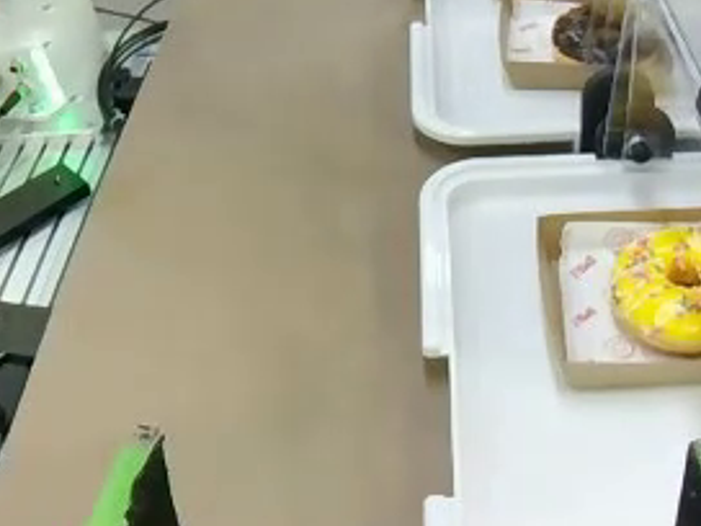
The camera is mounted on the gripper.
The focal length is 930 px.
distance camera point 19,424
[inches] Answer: Estimated at 21.7 in.
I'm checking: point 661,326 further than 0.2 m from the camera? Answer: yes
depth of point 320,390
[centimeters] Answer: Approximately 55.1 cm.
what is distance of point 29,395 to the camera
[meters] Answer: It's roughly 0.568 m from the lens.
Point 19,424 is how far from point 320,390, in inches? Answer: It comes to 7.5 in.
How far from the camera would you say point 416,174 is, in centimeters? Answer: Estimated at 69.3 cm.
